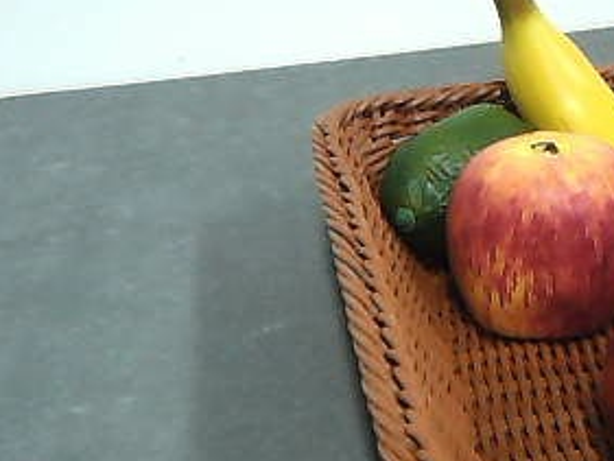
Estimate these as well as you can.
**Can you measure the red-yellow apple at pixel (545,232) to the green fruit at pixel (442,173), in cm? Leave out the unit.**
7.3

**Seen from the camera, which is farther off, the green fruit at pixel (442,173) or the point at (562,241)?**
green fruit at pixel (442,173)

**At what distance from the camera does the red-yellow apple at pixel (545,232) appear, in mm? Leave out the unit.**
324

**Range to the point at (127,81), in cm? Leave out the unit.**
72.1

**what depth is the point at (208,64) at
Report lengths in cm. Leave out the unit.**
72.2

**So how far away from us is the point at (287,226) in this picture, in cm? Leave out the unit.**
49.0

